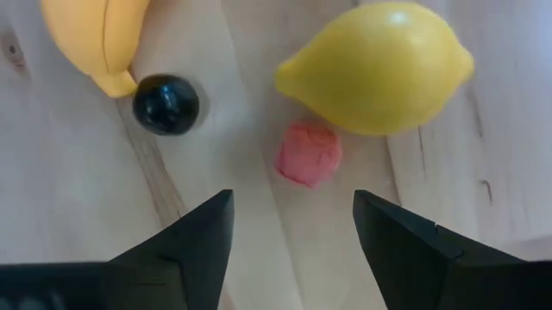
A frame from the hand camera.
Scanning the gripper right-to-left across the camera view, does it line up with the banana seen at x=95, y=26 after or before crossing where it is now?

after

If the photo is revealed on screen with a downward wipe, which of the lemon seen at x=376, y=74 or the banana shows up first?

the banana

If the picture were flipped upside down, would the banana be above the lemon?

no

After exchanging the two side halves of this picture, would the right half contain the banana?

yes

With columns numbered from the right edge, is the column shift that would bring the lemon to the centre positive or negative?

positive

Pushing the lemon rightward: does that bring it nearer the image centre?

no

